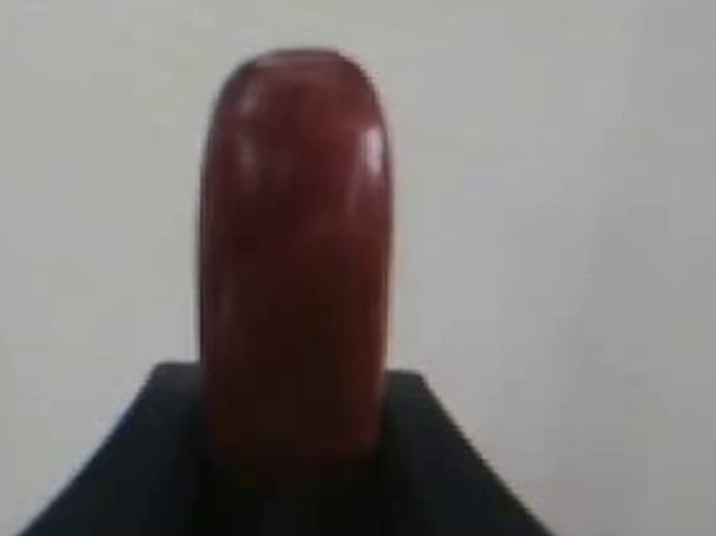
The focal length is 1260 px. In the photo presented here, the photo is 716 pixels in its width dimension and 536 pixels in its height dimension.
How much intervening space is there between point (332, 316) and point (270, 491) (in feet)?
0.053

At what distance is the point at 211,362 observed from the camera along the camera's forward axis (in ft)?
0.306

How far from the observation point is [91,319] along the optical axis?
0.265 m

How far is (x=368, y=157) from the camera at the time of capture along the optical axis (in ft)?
0.288

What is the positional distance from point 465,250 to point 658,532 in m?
0.065

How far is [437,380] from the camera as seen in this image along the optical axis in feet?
0.854

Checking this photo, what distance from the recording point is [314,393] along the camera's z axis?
9.4cm

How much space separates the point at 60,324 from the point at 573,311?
0.106 m

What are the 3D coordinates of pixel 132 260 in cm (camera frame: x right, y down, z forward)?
(-4.8, -0.2, 26.9)

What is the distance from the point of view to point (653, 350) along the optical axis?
0.262m

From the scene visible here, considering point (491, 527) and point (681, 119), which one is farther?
point (681, 119)

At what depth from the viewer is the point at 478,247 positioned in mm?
270

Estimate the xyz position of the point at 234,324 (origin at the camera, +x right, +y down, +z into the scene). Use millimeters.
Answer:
(-9, 4, 90)

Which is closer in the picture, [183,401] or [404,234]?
[183,401]

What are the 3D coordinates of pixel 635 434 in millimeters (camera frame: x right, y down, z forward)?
(53, 32, 256)

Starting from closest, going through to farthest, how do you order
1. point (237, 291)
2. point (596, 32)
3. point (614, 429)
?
point (237, 291) → point (614, 429) → point (596, 32)

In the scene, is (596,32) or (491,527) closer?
(491,527)

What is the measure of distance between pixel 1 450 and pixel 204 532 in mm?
167

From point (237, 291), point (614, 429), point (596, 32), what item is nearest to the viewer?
point (237, 291)

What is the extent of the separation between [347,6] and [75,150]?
71 millimetres

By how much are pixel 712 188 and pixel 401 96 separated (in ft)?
0.224

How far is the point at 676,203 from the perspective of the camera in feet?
0.894

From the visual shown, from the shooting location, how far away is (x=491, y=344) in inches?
10.33
